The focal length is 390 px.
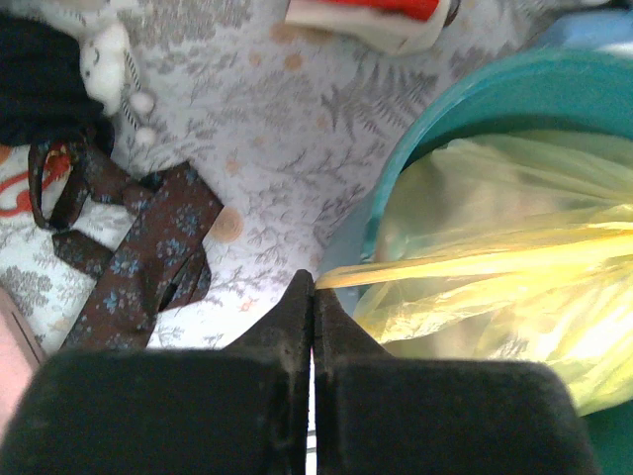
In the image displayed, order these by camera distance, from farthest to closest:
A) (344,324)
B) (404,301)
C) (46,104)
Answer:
(46,104), (404,301), (344,324)

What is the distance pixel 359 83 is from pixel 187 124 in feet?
0.692

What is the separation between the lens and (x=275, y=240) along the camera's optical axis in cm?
43.3

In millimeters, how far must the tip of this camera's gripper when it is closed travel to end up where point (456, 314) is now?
69

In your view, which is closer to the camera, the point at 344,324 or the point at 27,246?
the point at 344,324

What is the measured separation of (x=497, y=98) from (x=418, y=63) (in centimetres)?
31.1

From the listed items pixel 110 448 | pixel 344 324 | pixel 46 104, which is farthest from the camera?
pixel 46 104

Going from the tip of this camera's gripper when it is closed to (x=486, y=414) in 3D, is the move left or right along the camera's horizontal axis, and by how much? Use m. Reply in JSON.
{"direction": "right", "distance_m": 0.016}

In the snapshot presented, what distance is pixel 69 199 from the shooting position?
392mm

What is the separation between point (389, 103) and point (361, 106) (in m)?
0.036

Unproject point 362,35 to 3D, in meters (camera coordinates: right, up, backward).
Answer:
(0.055, 0.249, -0.454)

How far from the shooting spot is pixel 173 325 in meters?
0.407

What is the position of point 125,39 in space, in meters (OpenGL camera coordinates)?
(-0.196, 0.211, -0.390)

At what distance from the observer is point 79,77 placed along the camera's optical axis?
378 millimetres

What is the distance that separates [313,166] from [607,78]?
29.1cm

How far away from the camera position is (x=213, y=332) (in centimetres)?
41.2

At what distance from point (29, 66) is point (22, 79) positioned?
17 mm

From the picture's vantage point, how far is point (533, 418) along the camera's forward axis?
32 millimetres

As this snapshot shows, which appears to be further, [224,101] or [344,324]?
[224,101]

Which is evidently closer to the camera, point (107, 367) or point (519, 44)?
point (107, 367)

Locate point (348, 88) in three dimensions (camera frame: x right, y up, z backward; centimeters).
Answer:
(4.0, 18.9, -46.6)

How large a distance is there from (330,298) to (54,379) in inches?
3.48

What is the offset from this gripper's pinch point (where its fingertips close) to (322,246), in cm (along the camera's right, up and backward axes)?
(1.0, 1.3, -29.2)

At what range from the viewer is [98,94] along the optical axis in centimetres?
38.1

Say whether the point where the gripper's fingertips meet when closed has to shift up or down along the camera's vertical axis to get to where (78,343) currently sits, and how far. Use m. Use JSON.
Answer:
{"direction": "down", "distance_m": 0.082}

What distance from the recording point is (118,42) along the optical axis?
384mm

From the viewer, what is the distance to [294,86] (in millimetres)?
455
